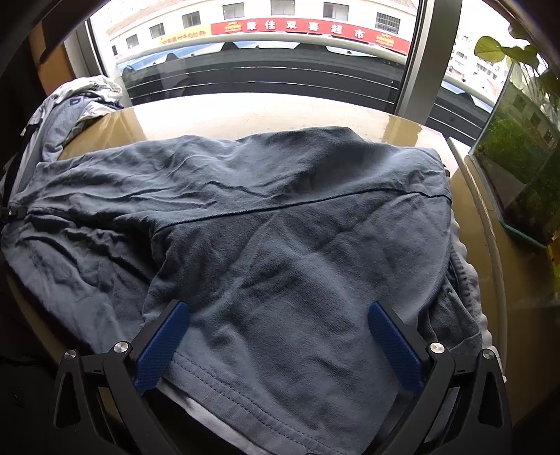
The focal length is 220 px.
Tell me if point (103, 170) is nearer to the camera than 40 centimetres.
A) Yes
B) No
A
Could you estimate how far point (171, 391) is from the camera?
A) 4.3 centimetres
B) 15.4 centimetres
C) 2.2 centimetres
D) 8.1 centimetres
D
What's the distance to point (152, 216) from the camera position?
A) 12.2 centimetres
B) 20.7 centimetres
A
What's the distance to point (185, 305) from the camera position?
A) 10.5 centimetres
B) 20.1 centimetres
A
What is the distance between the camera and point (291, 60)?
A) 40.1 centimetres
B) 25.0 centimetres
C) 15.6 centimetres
A
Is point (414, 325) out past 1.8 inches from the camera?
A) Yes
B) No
A
